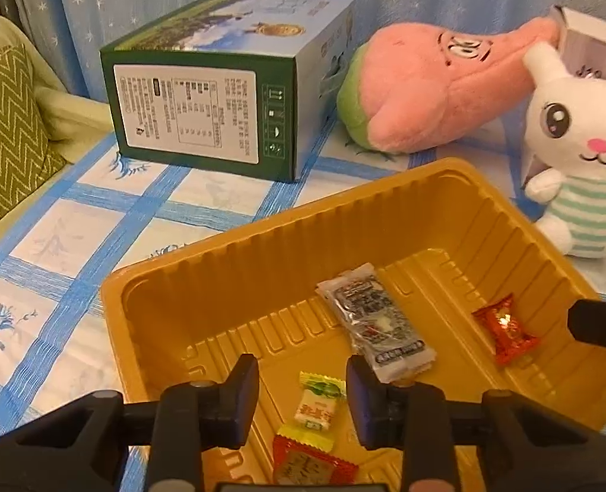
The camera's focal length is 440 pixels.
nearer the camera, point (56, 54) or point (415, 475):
point (415, 475)
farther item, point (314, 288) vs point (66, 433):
point (314, 288)
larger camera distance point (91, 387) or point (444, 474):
point (91, 387)
